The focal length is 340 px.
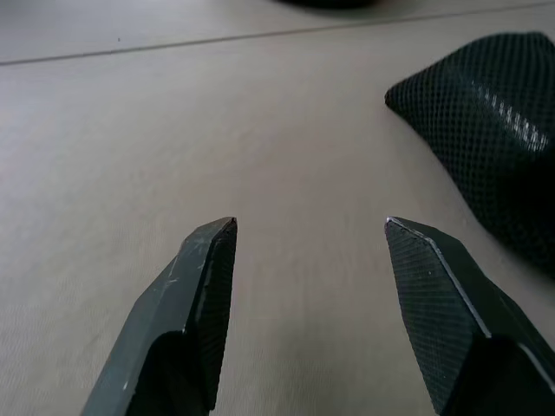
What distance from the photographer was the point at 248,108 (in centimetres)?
17.9

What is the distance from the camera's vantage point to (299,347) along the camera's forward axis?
101 mm

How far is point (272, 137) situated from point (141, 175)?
6.6cm

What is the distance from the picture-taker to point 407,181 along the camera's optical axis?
0.548 ft

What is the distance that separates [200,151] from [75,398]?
100 millimetres

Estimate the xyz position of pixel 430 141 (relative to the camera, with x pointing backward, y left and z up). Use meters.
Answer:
(-0.195, -0.086, 0.038)

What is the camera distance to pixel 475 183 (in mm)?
171

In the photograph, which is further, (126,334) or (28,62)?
(28,62)

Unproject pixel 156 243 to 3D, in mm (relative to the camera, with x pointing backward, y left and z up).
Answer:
(-120, 42, -12)

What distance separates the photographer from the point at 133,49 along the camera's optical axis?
185mm

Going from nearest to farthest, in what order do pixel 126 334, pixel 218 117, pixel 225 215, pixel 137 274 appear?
pixel 126 334 < pixel 137 274 < pixel 225 215 < pixel 218 117

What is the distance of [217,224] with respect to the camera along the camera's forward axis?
93 mm

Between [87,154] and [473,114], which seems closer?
[87,154]

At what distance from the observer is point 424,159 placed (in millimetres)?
180

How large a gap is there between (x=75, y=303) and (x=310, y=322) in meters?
0.07

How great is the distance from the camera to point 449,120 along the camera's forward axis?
185 mm

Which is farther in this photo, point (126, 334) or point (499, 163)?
point (499, 163)

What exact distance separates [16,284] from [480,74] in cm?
21.9

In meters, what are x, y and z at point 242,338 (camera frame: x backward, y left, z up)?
(-0.099, 0.010, -0.038)

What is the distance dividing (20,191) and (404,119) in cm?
19.1

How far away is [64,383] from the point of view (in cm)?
8.6

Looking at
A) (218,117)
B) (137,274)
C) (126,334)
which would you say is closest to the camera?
(126,334)

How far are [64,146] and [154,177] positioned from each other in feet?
0.12
